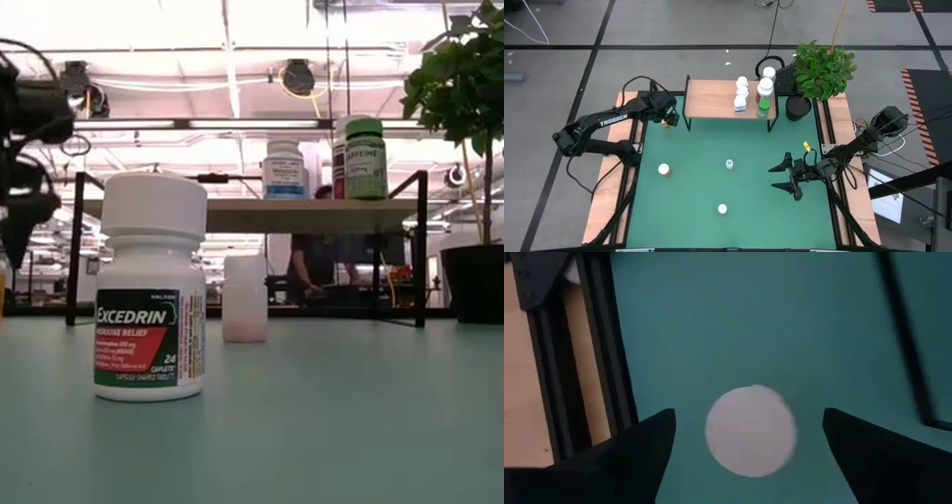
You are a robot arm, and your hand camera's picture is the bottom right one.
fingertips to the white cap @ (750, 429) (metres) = 0.005
